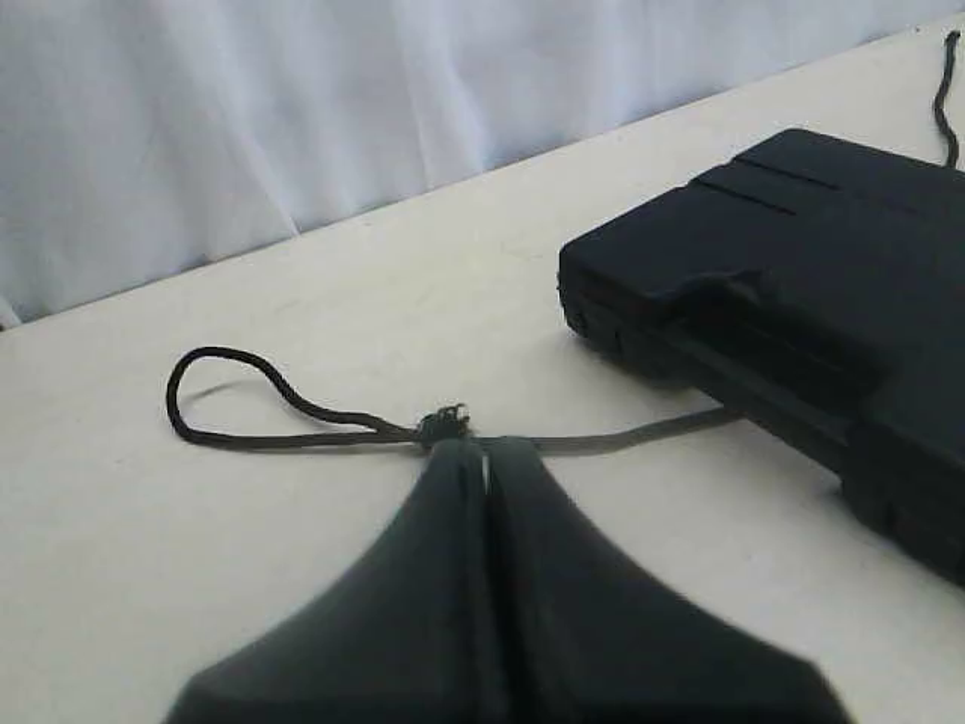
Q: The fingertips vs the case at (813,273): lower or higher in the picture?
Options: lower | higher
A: lower
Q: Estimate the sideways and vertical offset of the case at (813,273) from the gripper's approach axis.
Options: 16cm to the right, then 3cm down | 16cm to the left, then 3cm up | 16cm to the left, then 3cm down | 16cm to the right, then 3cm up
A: 16cm to the right, then 3cm down
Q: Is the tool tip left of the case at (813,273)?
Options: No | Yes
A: Yes
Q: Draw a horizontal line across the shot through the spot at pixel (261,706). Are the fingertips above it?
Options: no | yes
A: yes
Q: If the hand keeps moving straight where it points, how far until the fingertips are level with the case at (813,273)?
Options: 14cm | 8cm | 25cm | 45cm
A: 25cm
